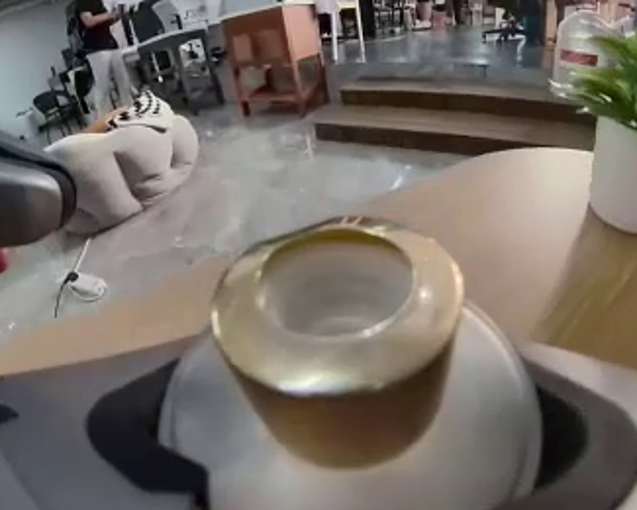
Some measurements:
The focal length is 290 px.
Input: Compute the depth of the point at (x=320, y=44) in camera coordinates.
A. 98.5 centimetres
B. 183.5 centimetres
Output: B
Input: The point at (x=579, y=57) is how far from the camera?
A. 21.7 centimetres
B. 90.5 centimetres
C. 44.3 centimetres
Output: B
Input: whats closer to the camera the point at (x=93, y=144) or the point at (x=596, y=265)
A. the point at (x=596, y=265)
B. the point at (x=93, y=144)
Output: A
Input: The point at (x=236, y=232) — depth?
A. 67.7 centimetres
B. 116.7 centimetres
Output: B
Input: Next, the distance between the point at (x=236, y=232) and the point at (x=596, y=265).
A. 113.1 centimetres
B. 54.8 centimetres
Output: A
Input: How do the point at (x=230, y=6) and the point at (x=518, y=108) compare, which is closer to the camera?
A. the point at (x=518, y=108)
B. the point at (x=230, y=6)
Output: A
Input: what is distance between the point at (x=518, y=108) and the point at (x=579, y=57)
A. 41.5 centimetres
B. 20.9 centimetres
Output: A
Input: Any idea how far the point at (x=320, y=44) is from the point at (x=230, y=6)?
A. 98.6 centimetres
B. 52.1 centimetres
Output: A
